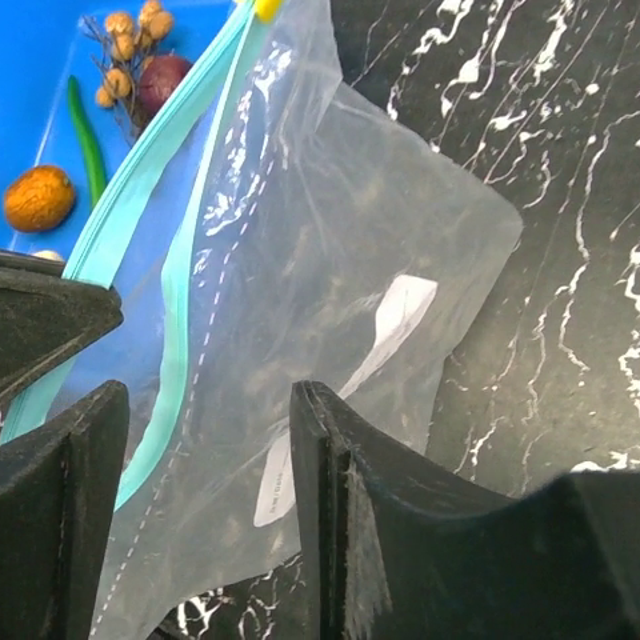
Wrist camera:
[request] How far from the camera would you say the twig at pixel (134, 40) is?
[reply] ~49.3 cm
[request] Relative to my gripper, is the twig at pixel (134, 40) on the left or the right?
[reply] Left
[request] Report the distance the green pod at pixel (86, 140) lies ahead of the fingertips along the gripper's heading.
[reply] ~38.8 cm
[request] Looking at the image, is the green pod at pixel (86, 140) situated on the gripper's left or right?
[reply] Left
